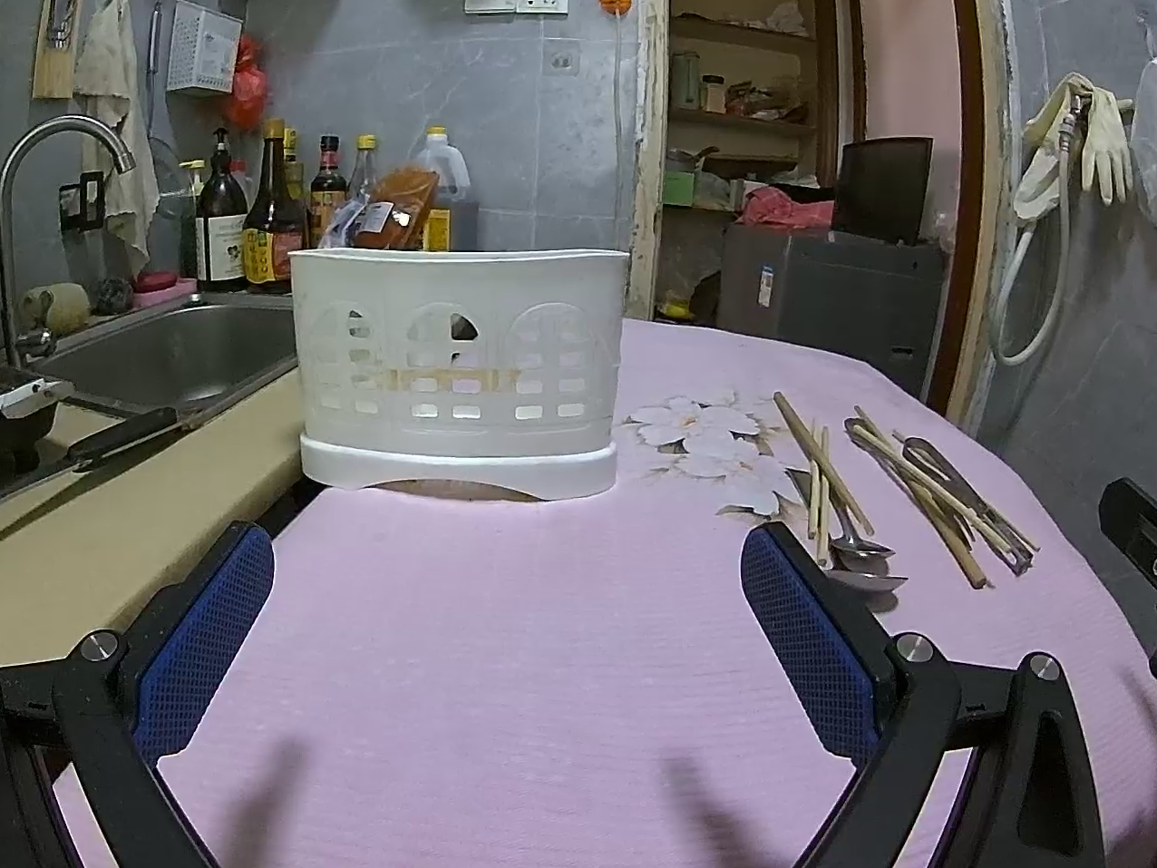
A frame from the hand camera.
Question: Not the length, the width: how wide is the white utensil caddy?
[1] 181 mm
[2] 115 mm
[3] 285 mm
Answer: [2] 115 mm

Question: What is the longest dimension of the white utensil caddy?
[1] 87 mm
[2] 123 mm
[3] 62 mm
[4] 175 mm
Answer: [4] 175 mm

Question: What depth would a depth sensor at the camera report for the white utensil caddy?
[1] 276 mm
[2] 972 mm
[3] 518 mm
Answer: [1] 276 mm

